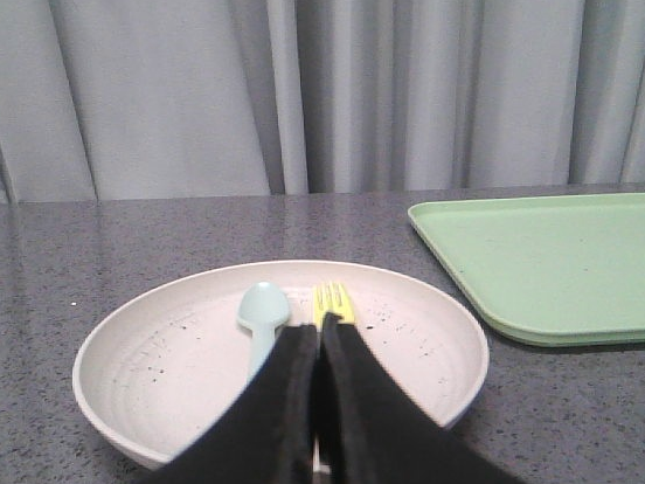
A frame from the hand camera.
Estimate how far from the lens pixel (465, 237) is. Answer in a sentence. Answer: From the viewpoint of this photo, pixel (465, 237) is 20 in away.
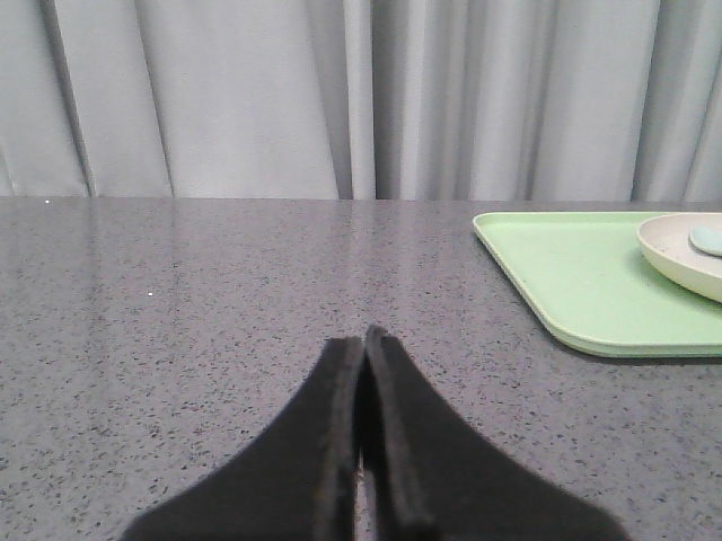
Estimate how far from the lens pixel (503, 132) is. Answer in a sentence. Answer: From the viewpoint of this photo, pixel (503, 132) is 25 in away.
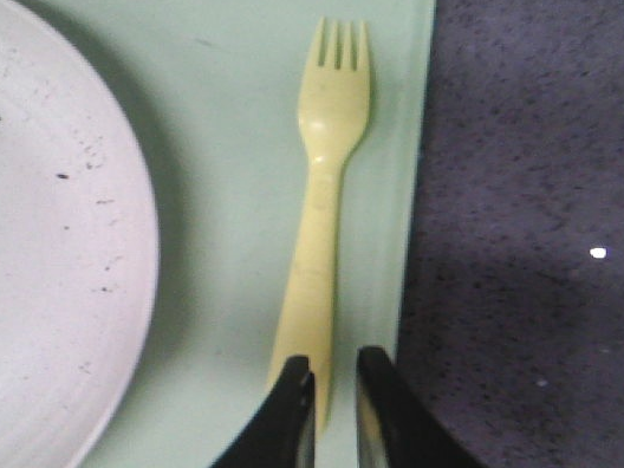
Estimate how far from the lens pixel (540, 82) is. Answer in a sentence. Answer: From the viewpoint of this photo, pixel (540, 82) is 9 in away.
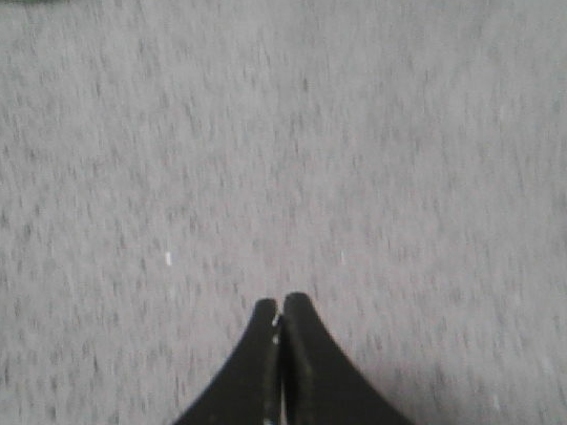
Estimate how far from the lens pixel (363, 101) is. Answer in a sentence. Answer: From the viewpoint of this photo, pixel (363, 101) is 11 in away.
